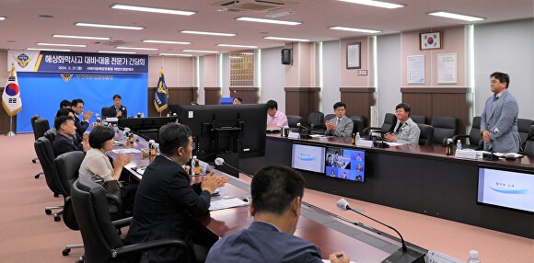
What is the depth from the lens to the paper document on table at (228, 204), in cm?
302.0
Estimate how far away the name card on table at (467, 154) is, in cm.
471.5
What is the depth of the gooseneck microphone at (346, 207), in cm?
214.6
